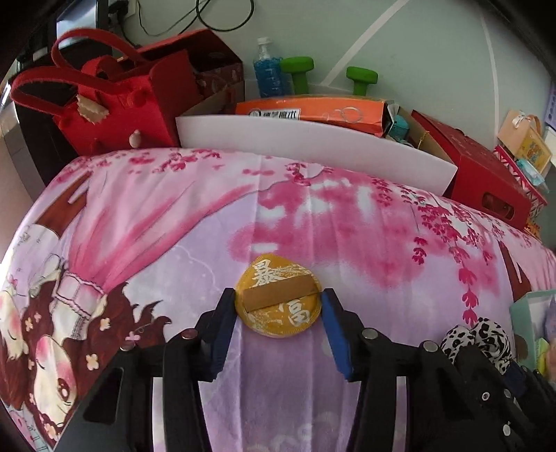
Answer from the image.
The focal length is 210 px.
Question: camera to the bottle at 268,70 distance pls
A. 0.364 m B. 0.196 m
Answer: A. 0.364 m

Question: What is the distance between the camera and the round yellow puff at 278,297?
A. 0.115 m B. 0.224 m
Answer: A. 0.115 m

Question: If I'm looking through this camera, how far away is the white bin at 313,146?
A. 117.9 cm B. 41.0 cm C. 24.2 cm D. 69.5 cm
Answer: C. 24.2 cm

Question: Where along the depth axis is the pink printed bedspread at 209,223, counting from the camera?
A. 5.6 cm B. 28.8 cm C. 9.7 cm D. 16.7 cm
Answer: D. 16.7 cm

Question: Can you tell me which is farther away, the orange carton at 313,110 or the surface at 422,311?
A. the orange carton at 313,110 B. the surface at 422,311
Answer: A. the orange carton at 313,110

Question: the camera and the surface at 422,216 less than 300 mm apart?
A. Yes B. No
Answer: A. Yes

